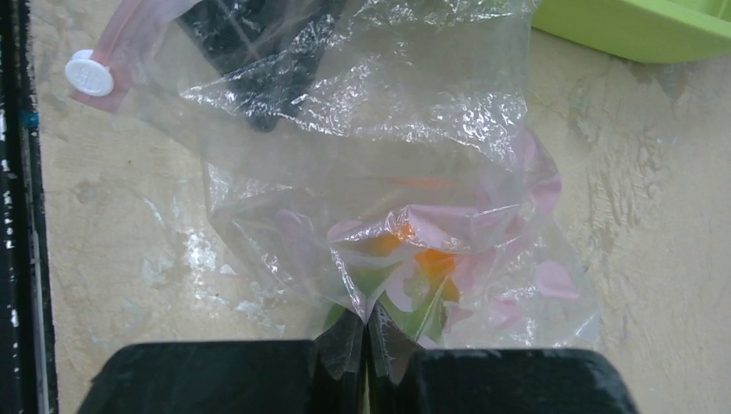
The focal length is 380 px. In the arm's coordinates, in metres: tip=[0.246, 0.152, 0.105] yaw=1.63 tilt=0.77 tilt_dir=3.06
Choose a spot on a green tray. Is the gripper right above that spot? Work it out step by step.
Green tray: pixel (646, 30)
Spot straight below the gripper: (346, 270)
Offset right in the image ≈ 0.172 m
Offset up in the image ≈ 0.142 m
Image right, in the arm's axes = (cos(yaw), sin(yaw)) = (cos(1.63), sin(1.63)) = (-0.059, 0.998)
Image up, in the arm's axes = (-sin(yaw), cos(yaw)) = (-0.998, -0.059)
Move = offset right × image right + offset up × image up = 0.172 × (-0.059, 0.998) + 0.142 × (-0.998, -0.059) = (-0.152, 0.163) m
Target = tip + move = (0.246, 0.152) + (-0.152, 0.163) = (0.094, 0.315) m
Length of the move = √((-0.152)² + 0.163²) = 0.223 m
Lined up (within 0.02 m)? 0.223 ≥ 0.02, so no
